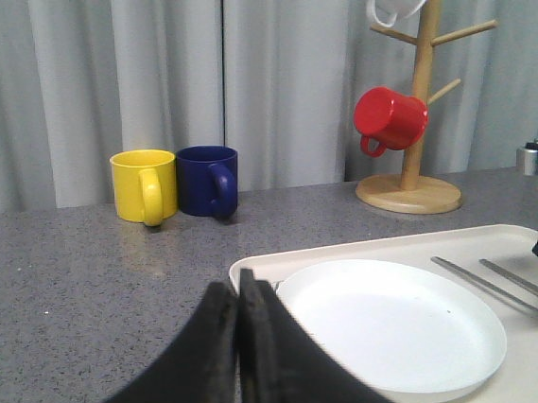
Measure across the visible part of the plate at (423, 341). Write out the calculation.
True span: about 18.1 cm
Opposite edges: (309, 267), (484, 380)
Span in pixels = sqrt((484 - 309)^2 + (380 - 267)^2) = 208 px
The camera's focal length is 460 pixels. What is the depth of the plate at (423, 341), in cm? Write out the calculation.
Depth = focal length * true span / span in pixels = 460 * 18.1 / 208 = 40.0 cm
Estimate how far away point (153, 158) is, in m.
0.674
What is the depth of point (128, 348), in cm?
38.8
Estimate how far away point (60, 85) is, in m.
0.630
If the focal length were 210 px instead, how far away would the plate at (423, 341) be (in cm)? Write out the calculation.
Depth = focal length * true span / span in pixels = 210 * 18.1 / 208 = 18.3 cm
